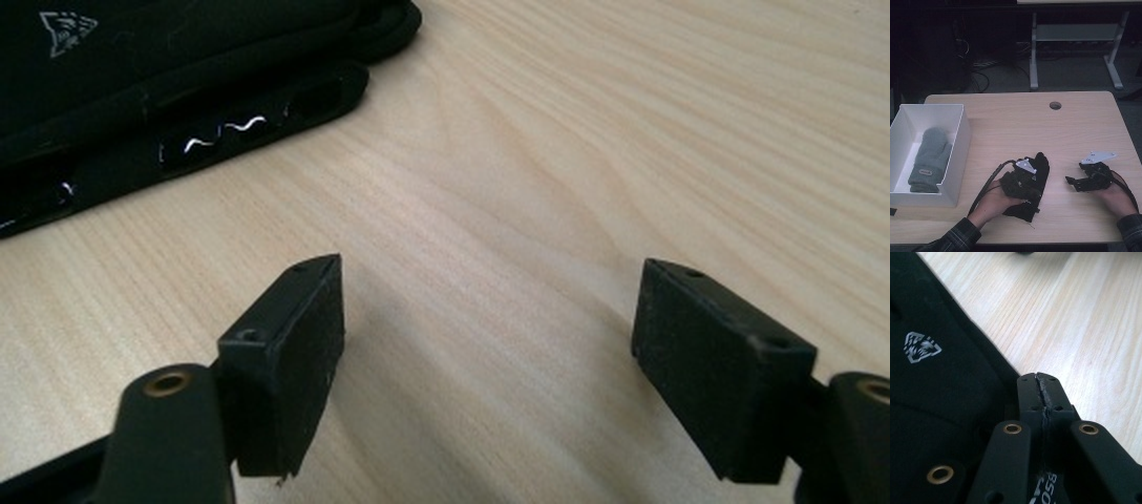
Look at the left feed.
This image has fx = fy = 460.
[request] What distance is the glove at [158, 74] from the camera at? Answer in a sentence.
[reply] From the viewpoint of this photo, the glove at [158, 74] is 12.4 centimeters away.
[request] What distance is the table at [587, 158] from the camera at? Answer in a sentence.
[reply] From the viewpoint of this photo, the table at [587, 158] is 13.4 centimeters away.
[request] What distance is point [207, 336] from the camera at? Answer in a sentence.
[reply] From the viewpoint of this photo, point [207, 336] is 10.8 centimeters away.
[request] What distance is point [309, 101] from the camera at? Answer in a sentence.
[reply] From the viewpoint of this photo, point [309, 101] is 13.8 centimeters away.
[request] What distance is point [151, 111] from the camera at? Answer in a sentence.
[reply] From the viewpoint of this photo, point [151, 111] is 12.6 centimeters away.
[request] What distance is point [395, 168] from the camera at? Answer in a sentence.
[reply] From the viewpoint of this photo, point [395, 168] is 13.2 centimeters away.
